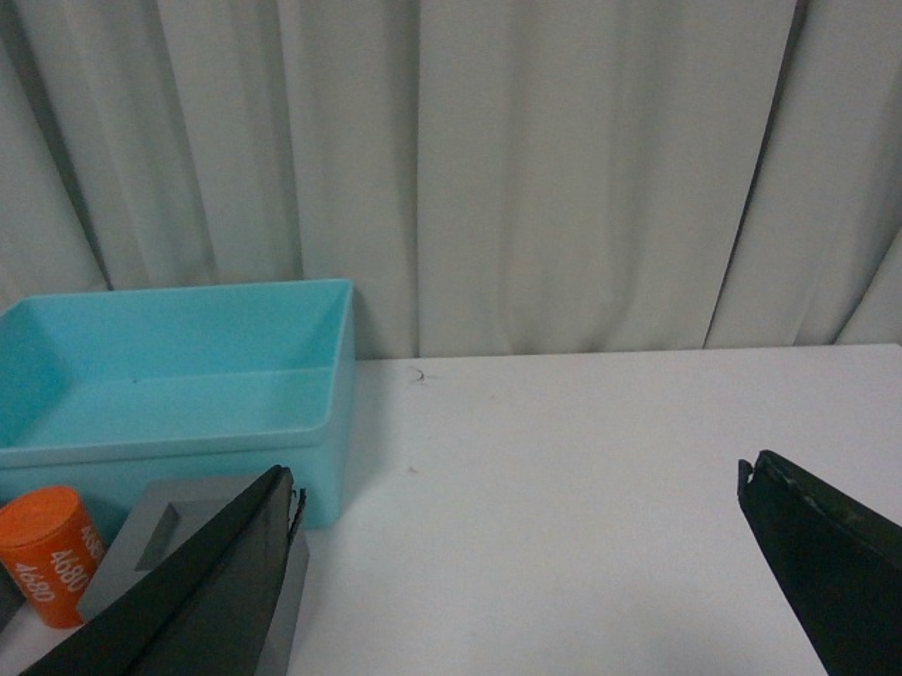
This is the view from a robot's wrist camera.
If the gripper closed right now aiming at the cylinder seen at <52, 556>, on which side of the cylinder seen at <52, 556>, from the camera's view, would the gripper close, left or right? right
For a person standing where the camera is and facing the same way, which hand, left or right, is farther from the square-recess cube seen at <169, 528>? right
